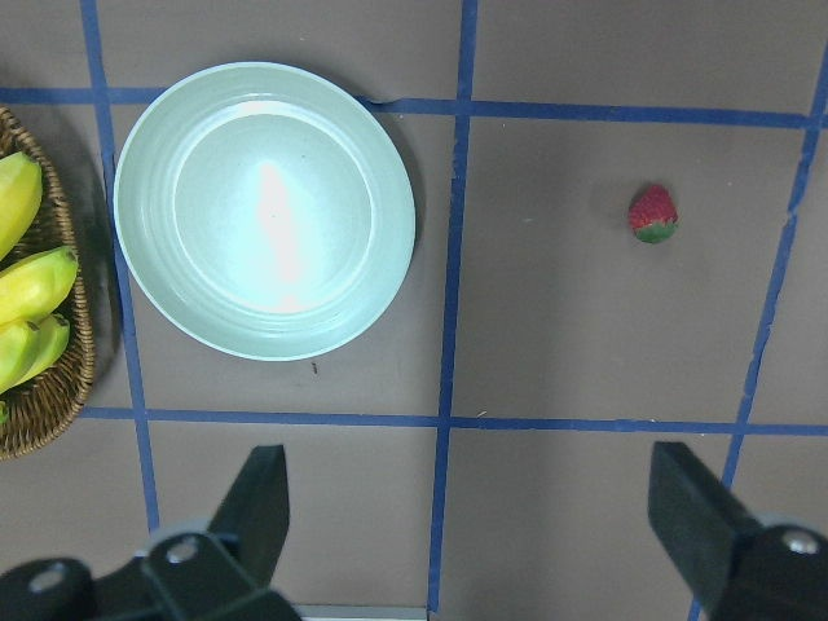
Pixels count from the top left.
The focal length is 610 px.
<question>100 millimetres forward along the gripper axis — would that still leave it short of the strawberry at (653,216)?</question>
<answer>yes</answer>
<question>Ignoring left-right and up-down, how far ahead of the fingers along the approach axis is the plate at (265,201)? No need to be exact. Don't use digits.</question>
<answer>two hundred sixty-seven millimetres</answer>
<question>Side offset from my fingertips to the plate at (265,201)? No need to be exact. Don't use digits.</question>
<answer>one hundred twenty-five millimetres left</answer>
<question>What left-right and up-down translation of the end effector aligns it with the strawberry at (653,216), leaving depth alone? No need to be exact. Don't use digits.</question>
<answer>one hundred thirty-four millimetres right / forty-eight millimetres up</answer>
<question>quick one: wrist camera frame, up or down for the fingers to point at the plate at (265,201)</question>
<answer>up</answer>
